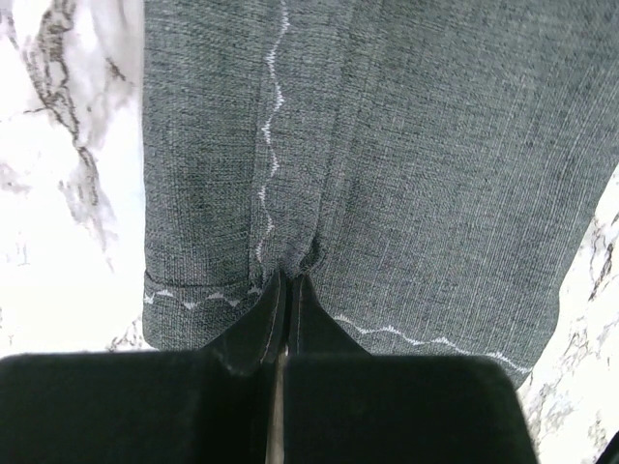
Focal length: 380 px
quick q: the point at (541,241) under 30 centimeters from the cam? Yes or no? yes
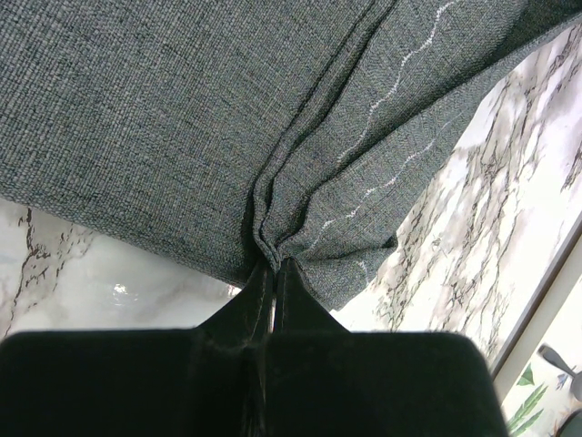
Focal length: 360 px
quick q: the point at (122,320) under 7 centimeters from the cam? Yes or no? no
